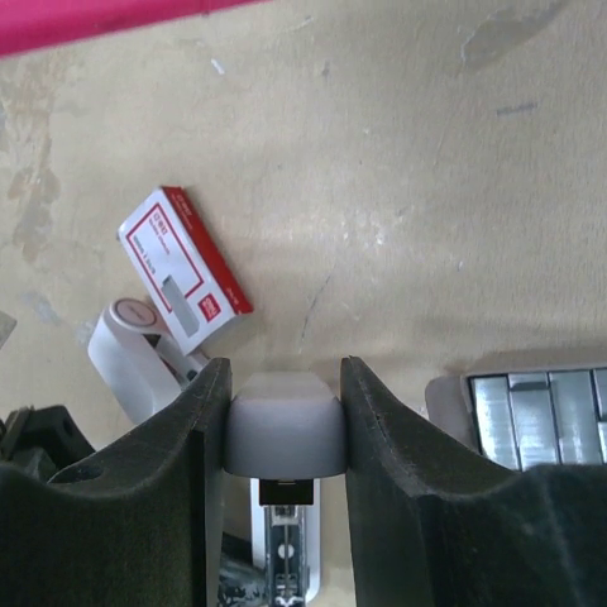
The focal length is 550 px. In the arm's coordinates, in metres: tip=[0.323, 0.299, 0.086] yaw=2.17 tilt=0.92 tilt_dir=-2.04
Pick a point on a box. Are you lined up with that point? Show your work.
Box: at (195, 291)
Going straight down, the gripper lands at: (287, 368)
Offset right in the picture ≈ -0.084 m
Offset up in the picture ≈ 0.013 m
Picture right, in the arm's axes = (cos(yaw), sin(yaw)) = (cos(2.17), sin(2.17)) = (-0.564, 0.826)
Picture up, in the arm's axes = (-sin(yaw), cos(yaw)) = (-0.826, -0.564)
Move = offset right × picture right + offset up × picture up = -0.084 × (-0.564, 0.826) + 0.013 × (-0.826, -0.564) = (0.037, -0.077) m
New position = tip + move = (0.323, 0.299) + (0.037, -0.077) = (0.360, 0.222) m
Distance to move = √(0.037² + (-0.077)²) = 0.085 m
Lined up (within 0.02 m)? 0.085 ≥ 0.02, so no
